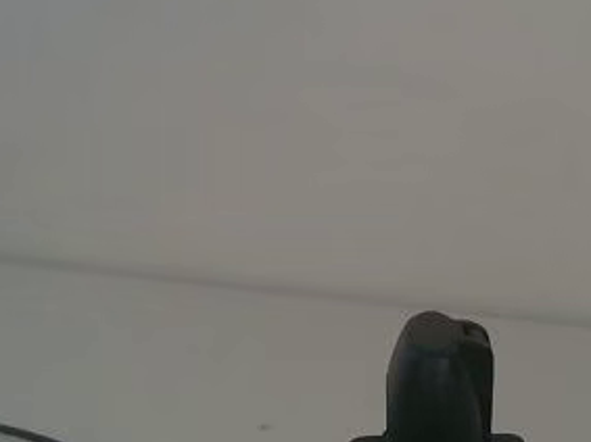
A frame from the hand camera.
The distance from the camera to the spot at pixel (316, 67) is 53.2cm.
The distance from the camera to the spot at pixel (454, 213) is 54.1cm.
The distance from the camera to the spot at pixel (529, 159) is 51.3cm.
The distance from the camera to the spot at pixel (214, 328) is 55.4cm.
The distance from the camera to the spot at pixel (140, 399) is 48.0cm.
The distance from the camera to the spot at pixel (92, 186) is 61.4cm.
